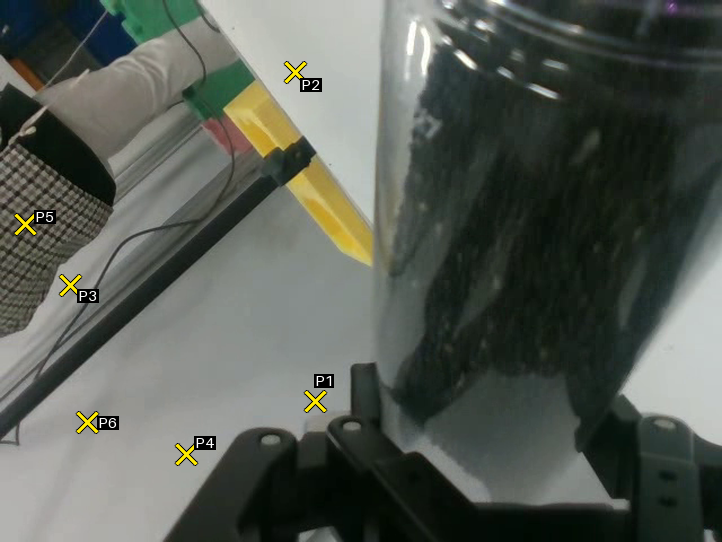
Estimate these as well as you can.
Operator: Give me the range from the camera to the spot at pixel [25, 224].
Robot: It's roughly 1.4 metres from the lens.
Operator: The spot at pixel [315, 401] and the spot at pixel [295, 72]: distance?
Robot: Close to 0.7 metres.
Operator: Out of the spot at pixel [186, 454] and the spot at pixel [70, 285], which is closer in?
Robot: The spot at pixel [186, 454] is closer to the camera.
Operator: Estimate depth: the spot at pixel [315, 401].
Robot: About 1.1 metres.
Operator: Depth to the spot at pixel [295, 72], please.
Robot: The camera is 0.6 metres from the spot at pixel [295, 72].
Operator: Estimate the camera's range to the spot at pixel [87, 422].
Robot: Approximately 1.4 metres.
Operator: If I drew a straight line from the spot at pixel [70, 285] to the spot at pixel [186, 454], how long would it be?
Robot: I'd say 1.0 metres.
